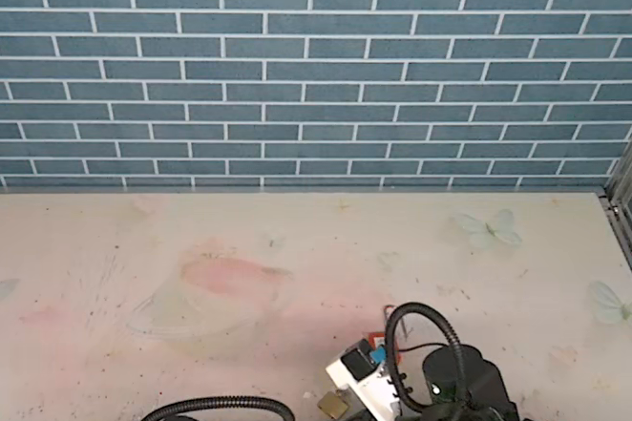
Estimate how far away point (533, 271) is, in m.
1.139
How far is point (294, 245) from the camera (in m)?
1.160
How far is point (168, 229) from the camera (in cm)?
119.1
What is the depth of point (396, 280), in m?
1.121
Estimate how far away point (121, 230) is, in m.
1.183
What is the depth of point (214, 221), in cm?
119.4
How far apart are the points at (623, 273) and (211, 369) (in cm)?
68.8
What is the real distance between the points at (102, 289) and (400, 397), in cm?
55.8
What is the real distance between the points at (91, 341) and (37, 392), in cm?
10.4
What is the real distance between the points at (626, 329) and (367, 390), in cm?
56.8
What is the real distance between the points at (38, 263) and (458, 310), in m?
0.671
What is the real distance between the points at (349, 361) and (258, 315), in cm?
37.4
